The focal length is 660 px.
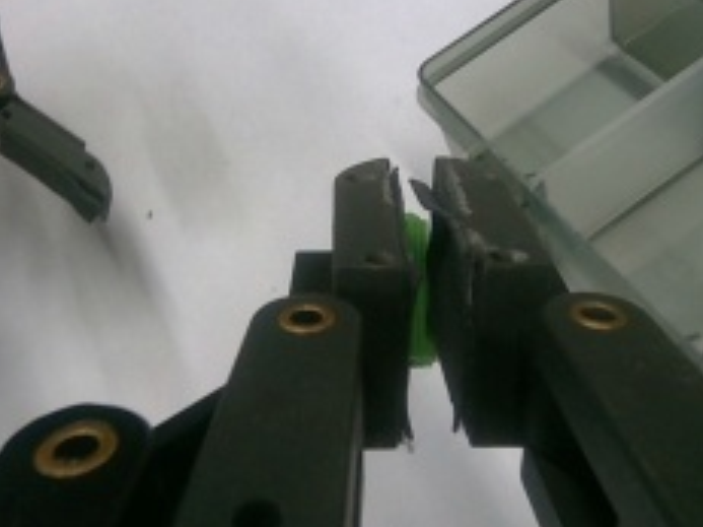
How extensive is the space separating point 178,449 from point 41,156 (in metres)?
0.157

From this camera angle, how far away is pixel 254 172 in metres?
0.236

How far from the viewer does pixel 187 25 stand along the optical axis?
0.952ft

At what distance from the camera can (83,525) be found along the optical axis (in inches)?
2.07

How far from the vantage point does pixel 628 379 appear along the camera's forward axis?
2.51 inches

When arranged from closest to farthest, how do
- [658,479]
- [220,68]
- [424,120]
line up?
[658,479], [424,120], [220,68]

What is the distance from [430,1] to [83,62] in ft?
0.545

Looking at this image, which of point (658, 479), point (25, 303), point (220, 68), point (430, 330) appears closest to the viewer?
point (658, 479)

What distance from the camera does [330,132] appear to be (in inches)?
9.14

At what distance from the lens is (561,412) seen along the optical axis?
73 mm

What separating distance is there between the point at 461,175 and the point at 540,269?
0.027m

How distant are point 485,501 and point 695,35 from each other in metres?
0.128

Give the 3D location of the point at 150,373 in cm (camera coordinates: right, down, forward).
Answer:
(-6.3, 3.4, 21.2)

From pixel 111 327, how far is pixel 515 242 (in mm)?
177

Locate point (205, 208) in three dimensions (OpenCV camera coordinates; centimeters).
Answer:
(-5.2, -2.0, 23.6)

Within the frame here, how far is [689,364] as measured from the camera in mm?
66

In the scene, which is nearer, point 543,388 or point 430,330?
point 543,388

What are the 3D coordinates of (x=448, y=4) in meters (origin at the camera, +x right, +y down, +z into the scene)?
(0.036, -0.096, 0.240)

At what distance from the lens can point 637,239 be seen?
6.89 inches

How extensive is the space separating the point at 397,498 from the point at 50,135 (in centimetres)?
14.2

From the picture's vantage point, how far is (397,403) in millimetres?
86

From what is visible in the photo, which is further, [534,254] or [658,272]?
[658,272]

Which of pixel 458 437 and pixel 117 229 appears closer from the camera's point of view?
pixel 458 437
